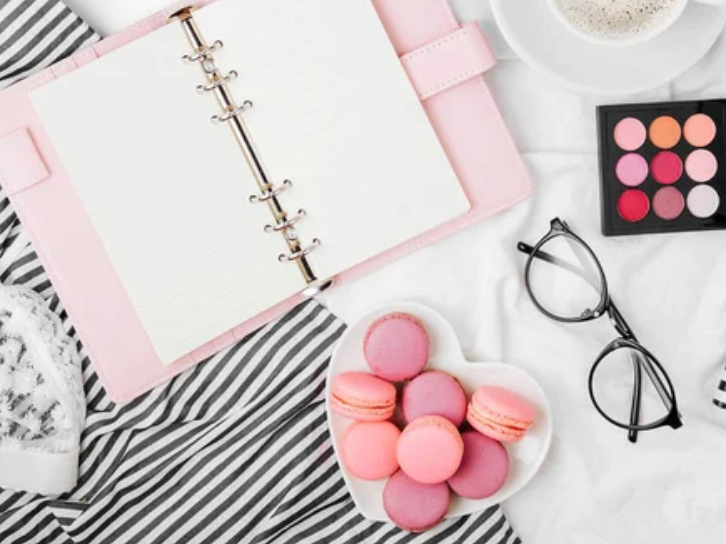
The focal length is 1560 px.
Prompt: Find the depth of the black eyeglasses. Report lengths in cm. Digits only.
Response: 89

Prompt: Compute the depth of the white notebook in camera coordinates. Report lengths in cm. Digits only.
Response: 87

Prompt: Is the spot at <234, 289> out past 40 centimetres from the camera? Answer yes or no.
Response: Yes.

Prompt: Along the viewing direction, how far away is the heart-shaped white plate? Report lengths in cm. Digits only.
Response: 89

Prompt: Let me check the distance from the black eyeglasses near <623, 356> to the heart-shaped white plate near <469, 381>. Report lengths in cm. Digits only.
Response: 9

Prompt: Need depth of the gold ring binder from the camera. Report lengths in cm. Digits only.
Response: 87

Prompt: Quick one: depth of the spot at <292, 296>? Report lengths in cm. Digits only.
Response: 88

